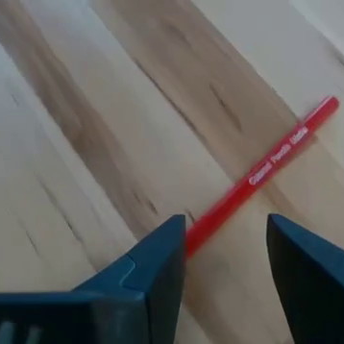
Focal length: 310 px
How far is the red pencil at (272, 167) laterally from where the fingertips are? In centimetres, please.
right by 1.9
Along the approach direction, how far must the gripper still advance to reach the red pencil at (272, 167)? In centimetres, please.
2.7
